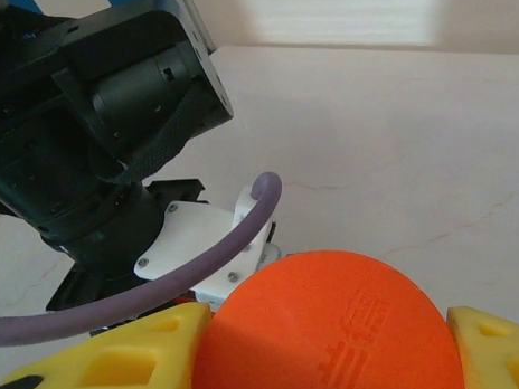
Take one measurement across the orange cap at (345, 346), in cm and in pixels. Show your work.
Actual size ≈ 4.6 cm
Opposite edges: (199, 346), (455, 346)
Apparent size = 455 - 199 = 256 px
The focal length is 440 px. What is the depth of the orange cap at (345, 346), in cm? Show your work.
Distance = focal length * actual size / apparent size = 440 * 4.6 / 256 = 7.9 cm
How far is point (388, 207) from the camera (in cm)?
42.2
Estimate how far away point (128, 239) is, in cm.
24.2
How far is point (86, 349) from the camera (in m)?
0.07
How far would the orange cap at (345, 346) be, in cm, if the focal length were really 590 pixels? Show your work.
Distance = focal length * actual size / apparent size = 590 * 4.6 / 256 = 10.6 cm
